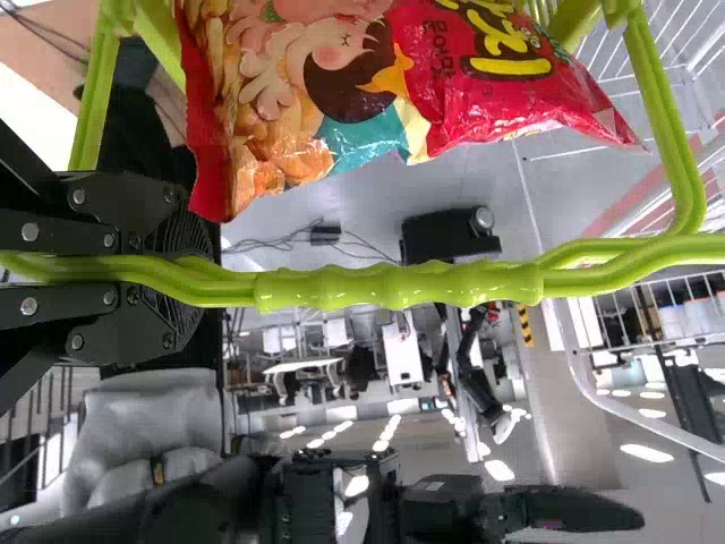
Prompt: pixel 258,493 further from lens than pixel 209,384
[a] No
[b] Yes
Response: a

Prompt: Of the two, pixel 559,304 and pixel 398,258, which one is farther back?
[a] pixel 559,304
[b] pixel 398,258
Response: b

Prompt: How far does pixel 675,59 lie from the point of view of this shot?
[a] 0.62 meters
[b] 1.18 meters
Response: a

Prompt: Give me the range from the camera to pixel 385,223.
[a] 2.87 meters
[b] 6.97 meters
[c] 4.47 meters
Response: a

Prompt: What depth does the camera see pixel 463,229 at?
[a] 1.42 meters
[b] 9.68 meters
[c] 2.69 meters
[d] 5.11 meters
Response: c

Prompt: What's the as-the-crow-flies distance from pixel 209,384 to pixel 258,493?
[a] 6.26 meters
[b] 0.96 meters
[c] 3.35 meters
[d] 1.79 meters
Response: b

